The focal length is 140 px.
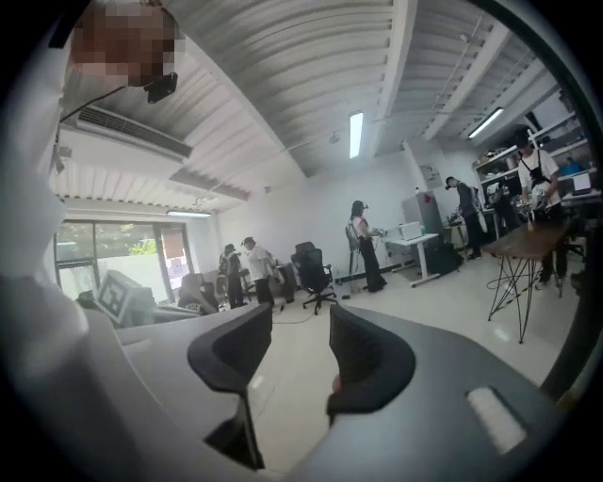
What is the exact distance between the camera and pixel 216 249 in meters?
3.976

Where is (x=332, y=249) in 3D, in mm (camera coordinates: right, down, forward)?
(665, 325, 3196)

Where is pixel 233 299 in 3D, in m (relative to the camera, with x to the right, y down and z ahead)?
(-1.599, 1.496, 2.915)

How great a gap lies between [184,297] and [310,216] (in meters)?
2.806

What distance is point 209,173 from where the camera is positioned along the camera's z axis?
230.2 cm

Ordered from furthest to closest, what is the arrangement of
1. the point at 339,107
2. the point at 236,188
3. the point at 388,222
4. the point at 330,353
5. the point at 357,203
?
1. the point at 236,188
2. the point at 388,222
3. the point at 357,203
4. the point at 339,107
5. the point at 330,353

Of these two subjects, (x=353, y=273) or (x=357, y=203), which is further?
(x=353, y=273)

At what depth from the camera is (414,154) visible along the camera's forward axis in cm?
245.3

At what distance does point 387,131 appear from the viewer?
7.219 feet

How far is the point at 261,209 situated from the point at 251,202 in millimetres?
402

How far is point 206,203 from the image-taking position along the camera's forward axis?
346.9 cm

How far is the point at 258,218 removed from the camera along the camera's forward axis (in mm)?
3696

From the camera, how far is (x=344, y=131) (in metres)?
2.088

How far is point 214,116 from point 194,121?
0.257 metres

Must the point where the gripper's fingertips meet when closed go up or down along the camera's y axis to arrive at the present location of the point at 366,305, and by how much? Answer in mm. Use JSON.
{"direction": "down", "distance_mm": 991}

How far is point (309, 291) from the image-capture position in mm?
2088

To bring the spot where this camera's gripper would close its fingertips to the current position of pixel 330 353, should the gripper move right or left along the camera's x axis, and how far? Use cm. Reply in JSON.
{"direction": "right", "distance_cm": 28.5}

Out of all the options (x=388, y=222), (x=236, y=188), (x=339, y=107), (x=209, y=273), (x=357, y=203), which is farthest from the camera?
(x=209, y=273)

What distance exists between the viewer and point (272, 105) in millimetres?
1365

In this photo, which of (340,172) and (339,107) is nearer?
(339,107)

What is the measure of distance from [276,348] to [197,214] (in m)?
3.337

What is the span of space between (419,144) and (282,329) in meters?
4.598

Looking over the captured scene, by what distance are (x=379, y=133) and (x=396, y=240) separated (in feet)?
6.399

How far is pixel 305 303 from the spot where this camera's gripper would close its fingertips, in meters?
2.556

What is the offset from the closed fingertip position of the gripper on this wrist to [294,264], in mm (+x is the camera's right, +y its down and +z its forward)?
(-125, 404, 2083)

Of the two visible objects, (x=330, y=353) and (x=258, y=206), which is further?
(x=258, y=206)

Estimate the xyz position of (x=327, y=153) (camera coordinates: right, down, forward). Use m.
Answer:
(0.513, -1.699, 2.738)
